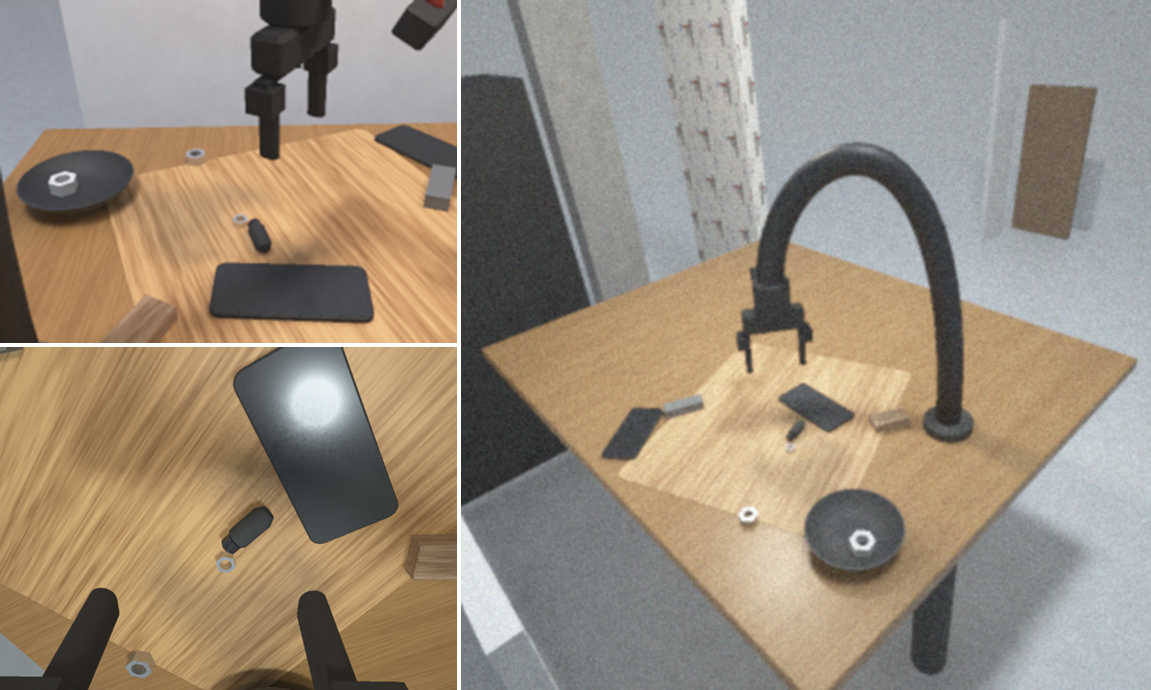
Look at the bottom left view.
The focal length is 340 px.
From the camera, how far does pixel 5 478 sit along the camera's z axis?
0.283 m

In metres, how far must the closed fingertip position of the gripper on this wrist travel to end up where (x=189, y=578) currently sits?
0.168

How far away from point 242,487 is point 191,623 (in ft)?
0.524

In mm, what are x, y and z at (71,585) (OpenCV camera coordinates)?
(-155, 67, 333)

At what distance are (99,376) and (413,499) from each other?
0.844 feet

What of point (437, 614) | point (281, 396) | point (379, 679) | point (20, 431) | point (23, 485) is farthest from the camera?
point (379, 679)

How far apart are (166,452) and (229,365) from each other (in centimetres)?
8.0

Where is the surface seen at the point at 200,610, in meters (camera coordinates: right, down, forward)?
(-0.028, 0.092, 0.339)

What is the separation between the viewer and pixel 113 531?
0.301m

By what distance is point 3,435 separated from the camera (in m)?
0.266

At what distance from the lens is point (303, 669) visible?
37.3 centimetres

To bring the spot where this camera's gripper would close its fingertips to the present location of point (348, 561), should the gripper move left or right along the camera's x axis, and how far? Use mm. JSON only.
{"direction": "right", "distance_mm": 117}

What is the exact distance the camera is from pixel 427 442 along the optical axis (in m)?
0.251

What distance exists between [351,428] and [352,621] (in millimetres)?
195

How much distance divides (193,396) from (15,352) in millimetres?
128

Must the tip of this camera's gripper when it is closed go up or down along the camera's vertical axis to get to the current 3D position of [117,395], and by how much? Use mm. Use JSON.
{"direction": "up", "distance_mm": 129}

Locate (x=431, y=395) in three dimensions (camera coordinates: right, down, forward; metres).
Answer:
(0.142, -0.086, 0.236)

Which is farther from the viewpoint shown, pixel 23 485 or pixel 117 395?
pixel 23 485

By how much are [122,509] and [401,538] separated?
24.0 cm

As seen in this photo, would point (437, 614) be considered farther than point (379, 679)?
No

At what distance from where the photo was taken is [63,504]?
291mm

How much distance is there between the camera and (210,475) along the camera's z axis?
0.272 metres

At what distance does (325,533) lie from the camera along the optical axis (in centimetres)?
28.2

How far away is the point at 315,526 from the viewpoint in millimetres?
279

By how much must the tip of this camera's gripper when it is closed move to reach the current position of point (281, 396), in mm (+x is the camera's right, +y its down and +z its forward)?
(46, -124, 77)

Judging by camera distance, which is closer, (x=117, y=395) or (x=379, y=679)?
(x=117, y=395)

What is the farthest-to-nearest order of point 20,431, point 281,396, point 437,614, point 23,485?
point 437,614 → point 23,485 → point 20,431 → point 281,396
